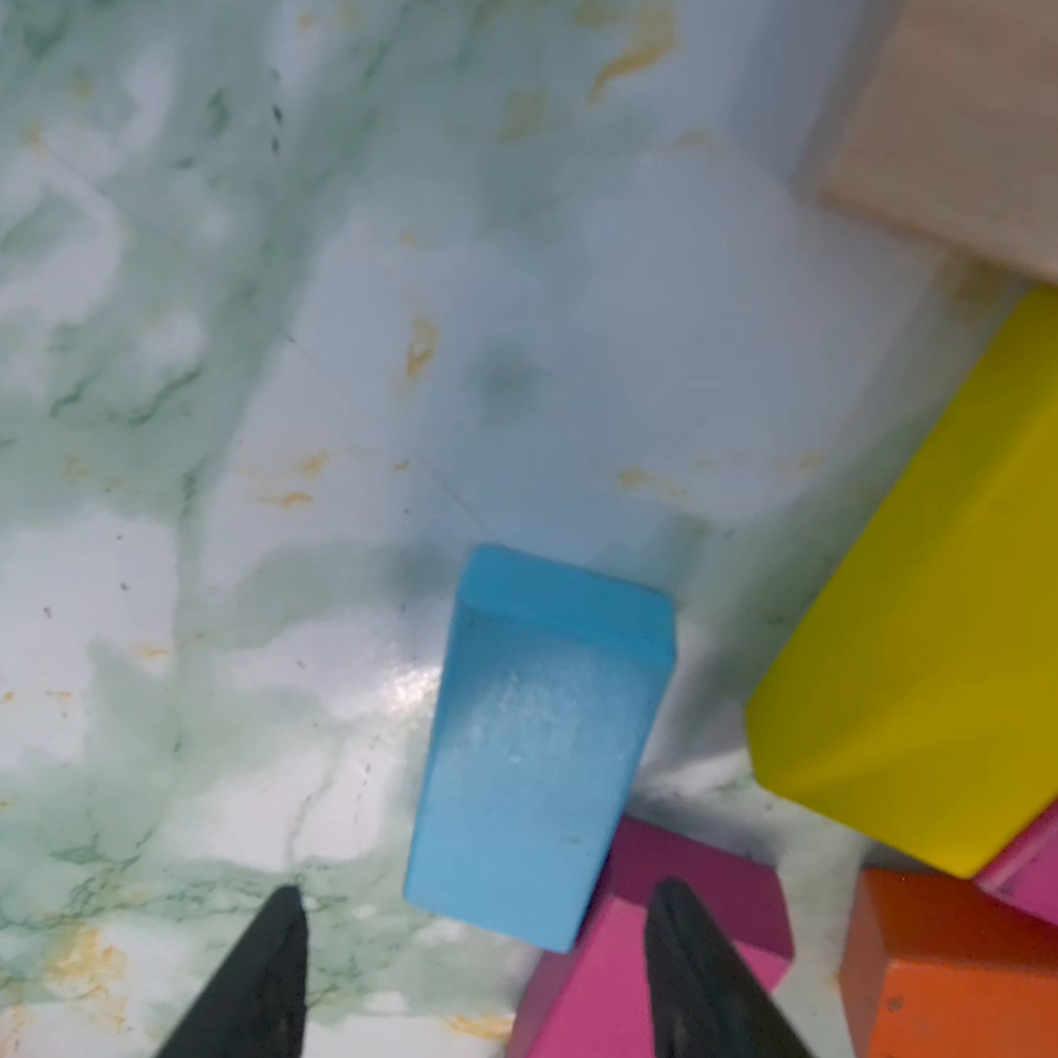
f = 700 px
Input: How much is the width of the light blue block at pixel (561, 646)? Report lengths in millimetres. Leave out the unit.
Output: 27
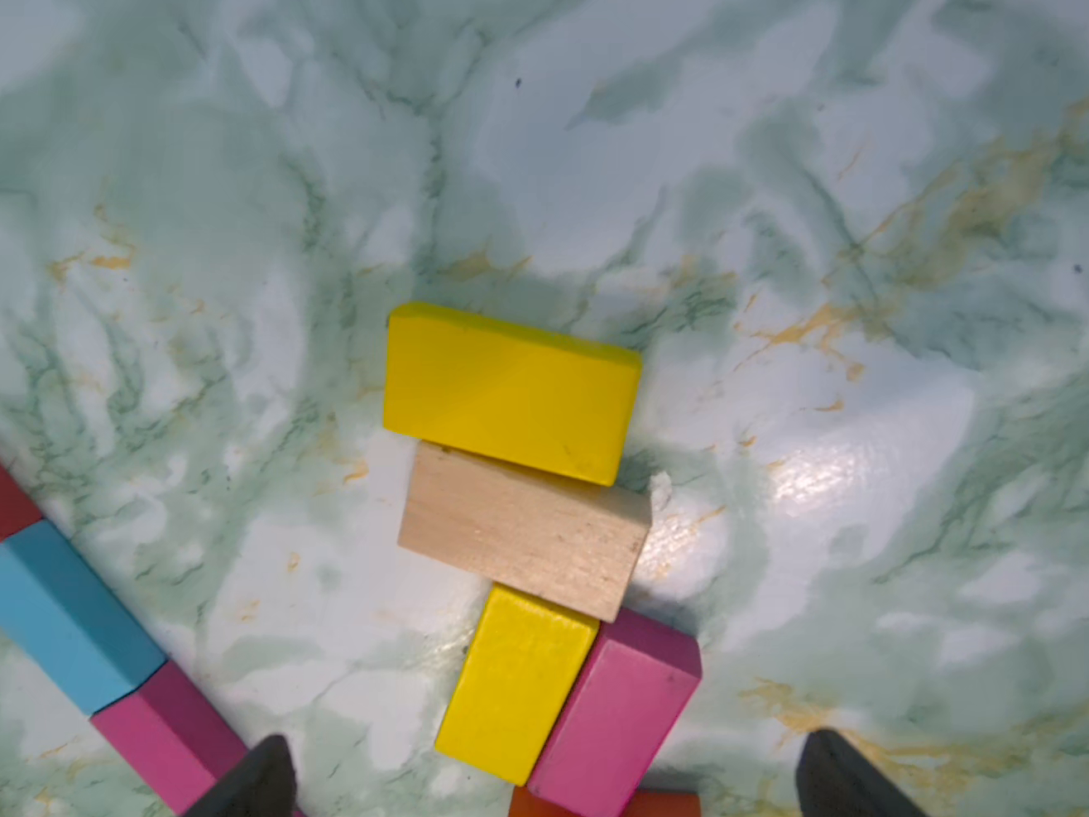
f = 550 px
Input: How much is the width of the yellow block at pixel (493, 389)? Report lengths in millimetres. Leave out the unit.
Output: 29
